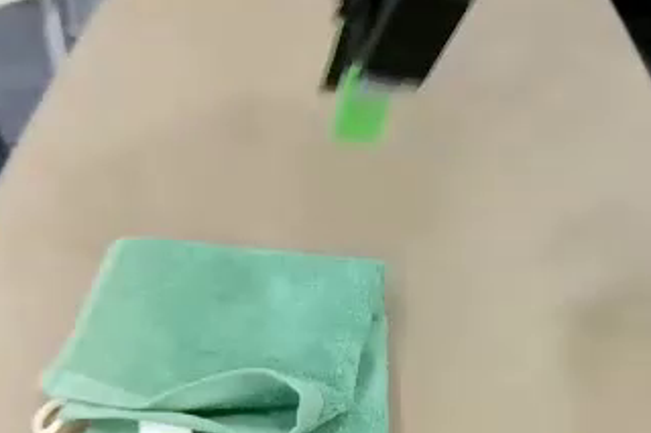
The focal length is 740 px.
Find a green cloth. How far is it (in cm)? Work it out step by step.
Position in the image: (253, 348)
Opposite edges: (45, 375), (385, 380)
Apparent span = √((385 − 45)² + (380 − 375)²) = 340 px
True span ≈ 20.8 cm
Depth = focal length × true span ÷ apparent span = 740 × 20.8 ÷ 340 = 45.3 cm
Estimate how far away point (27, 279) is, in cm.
48.3
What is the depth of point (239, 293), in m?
0.473
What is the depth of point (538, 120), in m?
0.649
